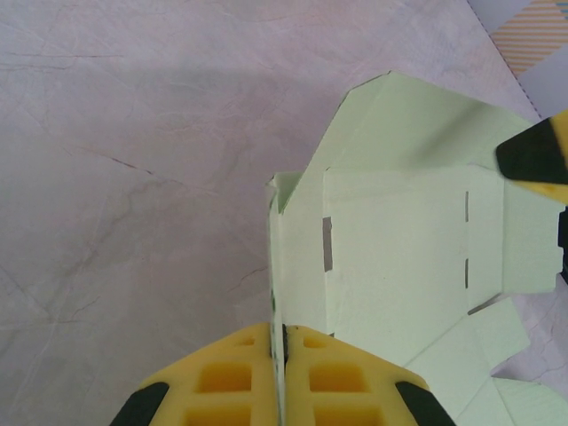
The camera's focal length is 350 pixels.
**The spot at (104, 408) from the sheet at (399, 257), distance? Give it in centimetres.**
14 cm

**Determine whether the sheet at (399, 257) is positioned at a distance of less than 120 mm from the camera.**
No

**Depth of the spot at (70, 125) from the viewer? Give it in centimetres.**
15 cm

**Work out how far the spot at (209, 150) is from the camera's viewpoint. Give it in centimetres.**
18 cm

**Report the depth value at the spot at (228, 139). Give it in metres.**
0.19 m

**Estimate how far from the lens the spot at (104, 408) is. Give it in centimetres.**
12 cm

